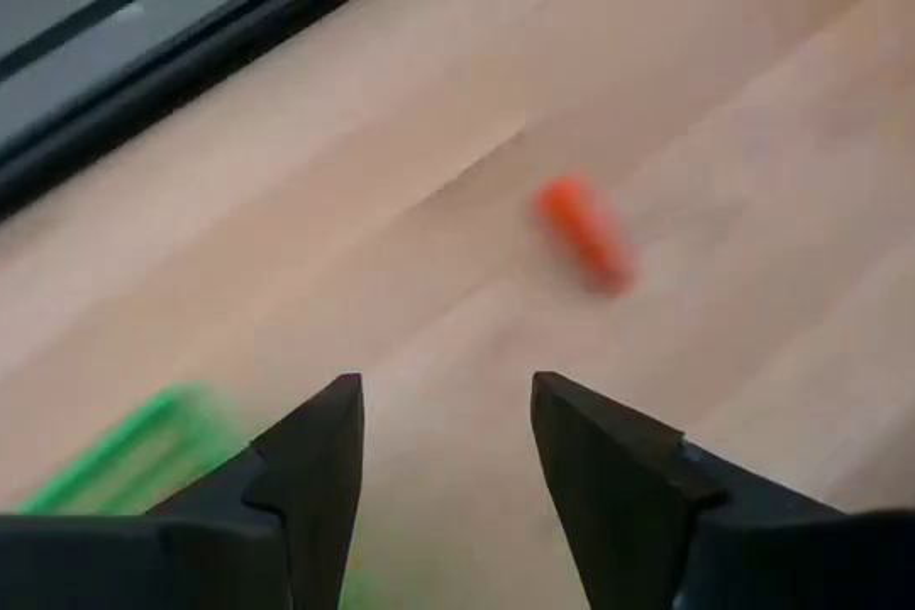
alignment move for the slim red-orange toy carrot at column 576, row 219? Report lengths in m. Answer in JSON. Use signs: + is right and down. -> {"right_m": 0.066, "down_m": -0.013}
